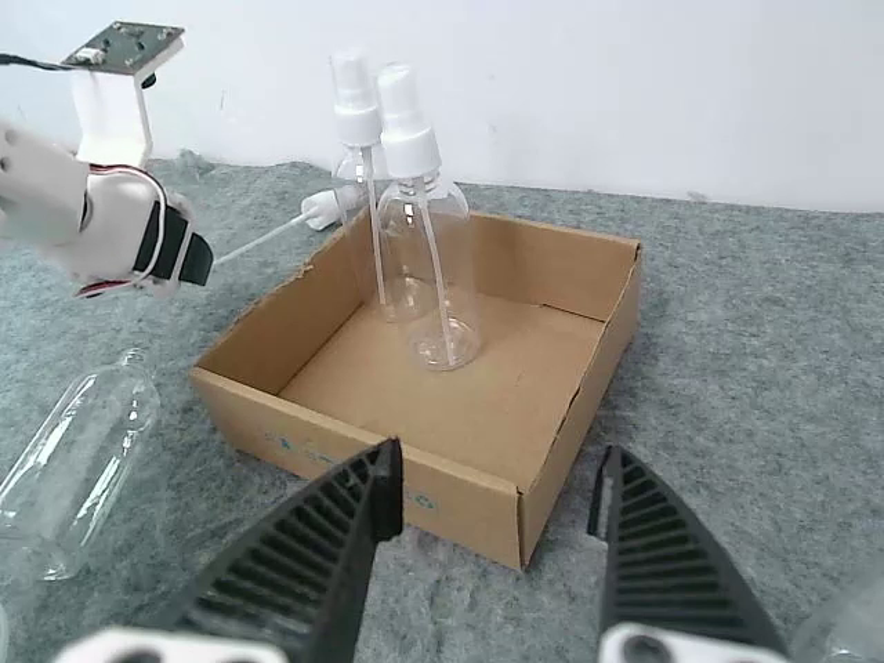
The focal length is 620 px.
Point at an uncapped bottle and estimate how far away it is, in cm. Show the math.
Pixel: (76, 449)
Opposite edges: (14, 577), (133, 348)
Apparent size = √((133 − 14)² + (577 − 348)²) = 258 px
True size ≈ 17.0 cm
Distance from the camera = focal length × true size / apparent size = 620 × 17.0 / 258 = 40.9 cm
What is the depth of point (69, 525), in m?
0.344
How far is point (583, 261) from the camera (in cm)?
39.7
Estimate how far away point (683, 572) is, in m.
0.090
